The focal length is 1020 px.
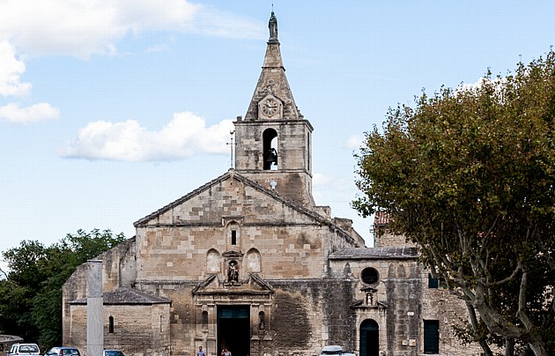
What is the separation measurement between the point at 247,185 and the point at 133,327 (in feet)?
34.3

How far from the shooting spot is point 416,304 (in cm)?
5665

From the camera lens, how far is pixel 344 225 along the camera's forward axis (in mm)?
73650

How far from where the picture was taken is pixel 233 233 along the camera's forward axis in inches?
2335

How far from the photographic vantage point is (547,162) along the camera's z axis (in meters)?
32.1

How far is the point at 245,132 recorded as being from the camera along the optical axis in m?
64.5

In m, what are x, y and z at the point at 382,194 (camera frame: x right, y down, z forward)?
(3.85, 0.60, 37.31)

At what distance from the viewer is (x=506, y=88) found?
34733 mm

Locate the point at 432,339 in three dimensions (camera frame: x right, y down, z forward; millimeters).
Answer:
(8605, 8998, 56745)

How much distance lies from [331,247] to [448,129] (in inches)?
1022

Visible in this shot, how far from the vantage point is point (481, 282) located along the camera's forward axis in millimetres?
36259

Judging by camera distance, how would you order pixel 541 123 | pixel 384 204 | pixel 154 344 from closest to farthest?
pixel 541 123 < pixel 384 204 < pixel 154 344

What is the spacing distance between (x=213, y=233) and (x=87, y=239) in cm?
2213

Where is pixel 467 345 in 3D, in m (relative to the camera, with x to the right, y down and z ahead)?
(10.44, 9.23, 56.10)

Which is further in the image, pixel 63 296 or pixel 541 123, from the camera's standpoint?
pixel 63 296

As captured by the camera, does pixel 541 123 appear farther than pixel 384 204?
No

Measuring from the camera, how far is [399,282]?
5690 cm

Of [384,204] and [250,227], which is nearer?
[384,204]

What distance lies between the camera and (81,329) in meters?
56.8

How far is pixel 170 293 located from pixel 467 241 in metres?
26.5

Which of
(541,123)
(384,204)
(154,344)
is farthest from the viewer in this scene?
(154,344)

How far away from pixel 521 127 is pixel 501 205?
3067mm

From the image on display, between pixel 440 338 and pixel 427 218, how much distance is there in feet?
68.6
